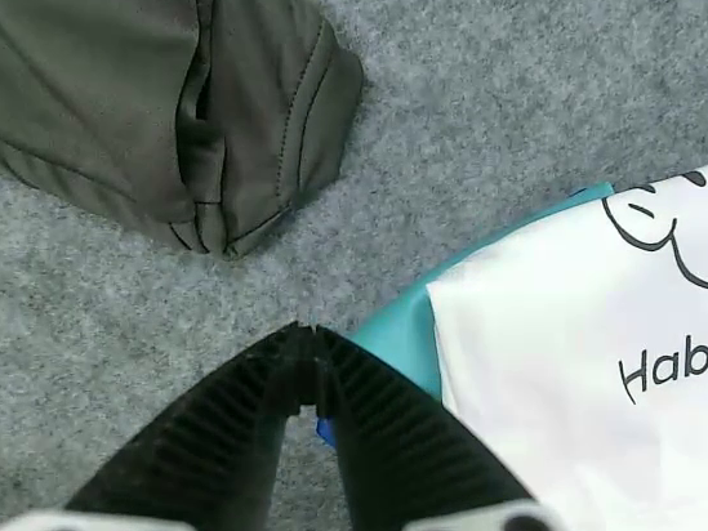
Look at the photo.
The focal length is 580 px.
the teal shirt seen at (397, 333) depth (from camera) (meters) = 0.223
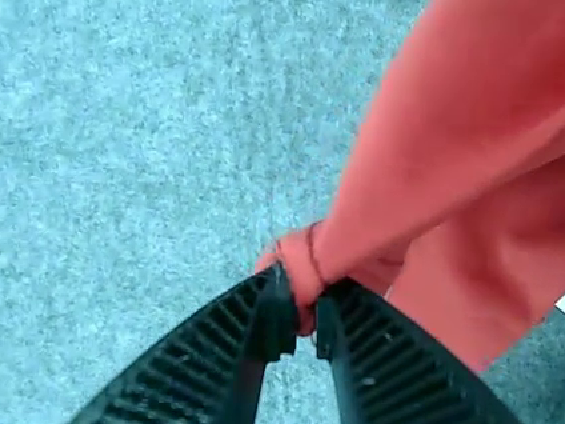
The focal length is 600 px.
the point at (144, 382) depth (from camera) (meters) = 0.097
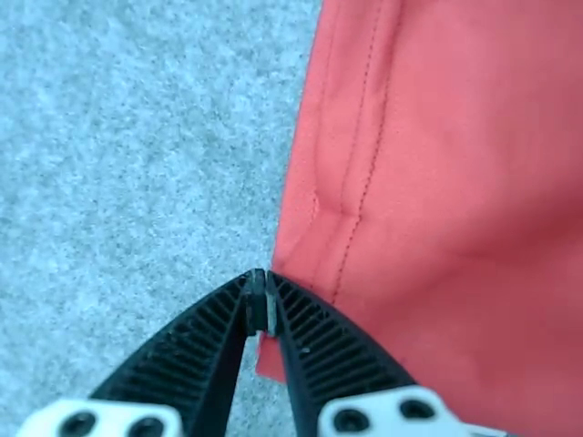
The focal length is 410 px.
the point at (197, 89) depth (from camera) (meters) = 0.138
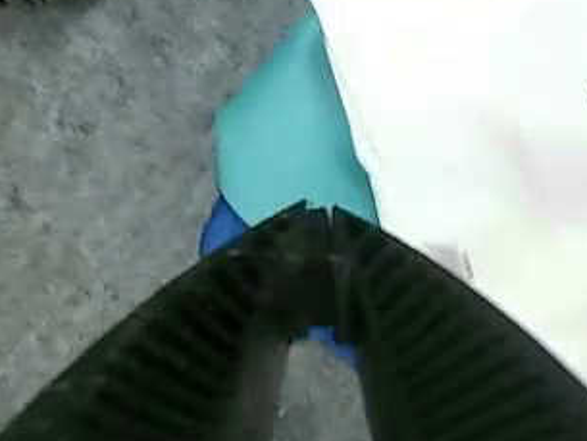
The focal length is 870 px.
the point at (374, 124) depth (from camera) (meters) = 0.216
